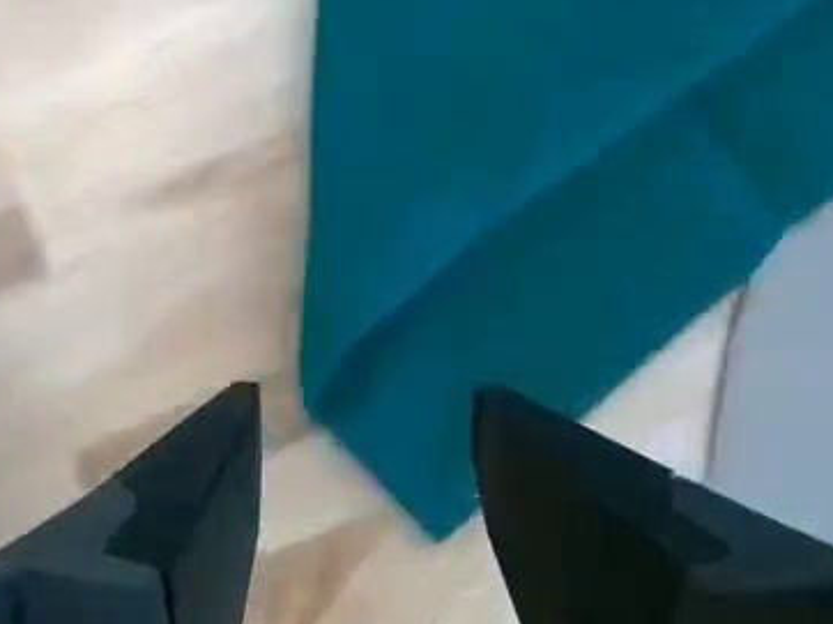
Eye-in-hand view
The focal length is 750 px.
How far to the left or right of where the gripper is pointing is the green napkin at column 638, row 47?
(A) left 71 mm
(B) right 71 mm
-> B
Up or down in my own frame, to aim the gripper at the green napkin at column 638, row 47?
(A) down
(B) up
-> B
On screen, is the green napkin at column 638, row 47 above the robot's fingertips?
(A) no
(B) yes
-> B
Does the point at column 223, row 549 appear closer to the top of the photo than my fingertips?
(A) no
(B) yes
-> A
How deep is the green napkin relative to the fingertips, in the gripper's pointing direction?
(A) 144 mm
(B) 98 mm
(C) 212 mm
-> B
